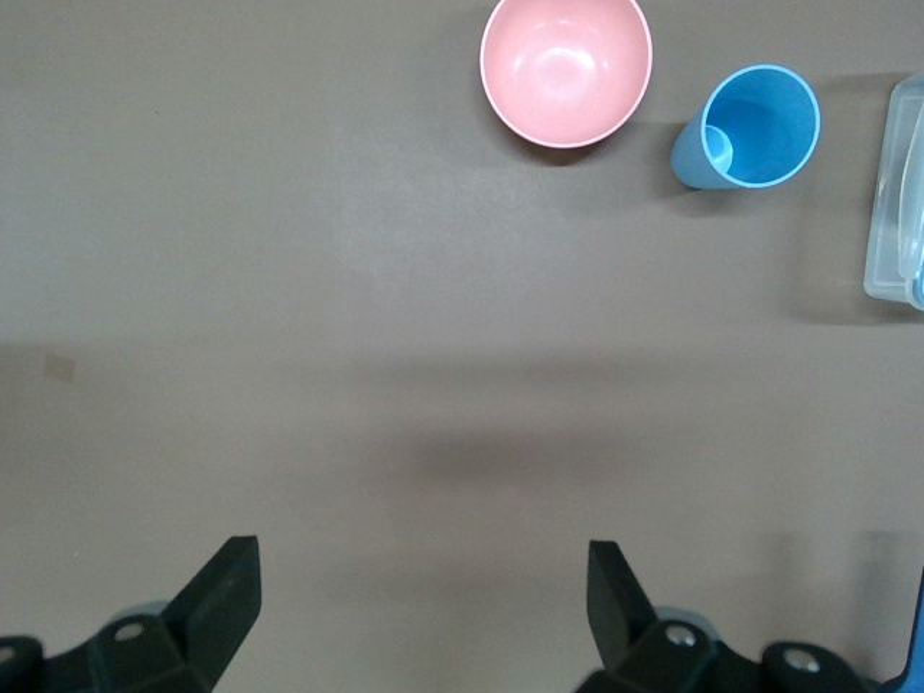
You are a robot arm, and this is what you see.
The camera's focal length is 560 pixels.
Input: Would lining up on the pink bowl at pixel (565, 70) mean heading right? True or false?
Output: True
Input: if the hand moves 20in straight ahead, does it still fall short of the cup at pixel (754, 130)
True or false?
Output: False
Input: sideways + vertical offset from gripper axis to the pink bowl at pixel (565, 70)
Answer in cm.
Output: Right by 9.9cm; up by 26.1cm
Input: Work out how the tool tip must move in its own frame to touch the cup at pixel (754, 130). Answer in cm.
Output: Right by 24.9cm; up by 20.3cm; forward by 31.1cm
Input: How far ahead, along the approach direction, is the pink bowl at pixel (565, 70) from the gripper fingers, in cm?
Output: About 34.3cm
